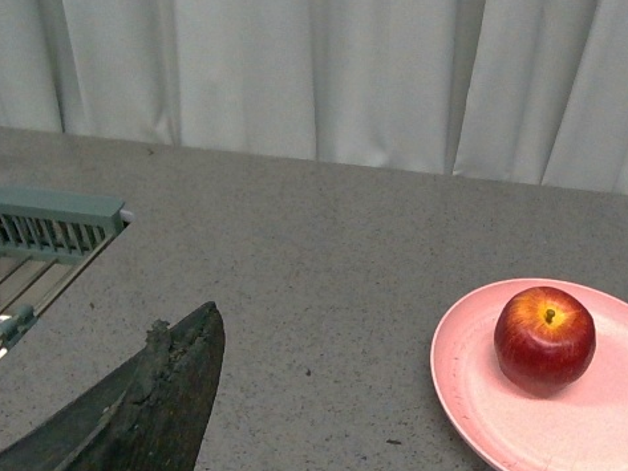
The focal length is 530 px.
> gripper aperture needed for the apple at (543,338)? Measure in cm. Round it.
roughly 8 cm
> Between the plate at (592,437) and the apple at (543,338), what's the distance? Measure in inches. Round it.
roughly 3 in
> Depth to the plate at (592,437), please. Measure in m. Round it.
roughly 0.40 m
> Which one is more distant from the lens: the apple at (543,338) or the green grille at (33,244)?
the green grille
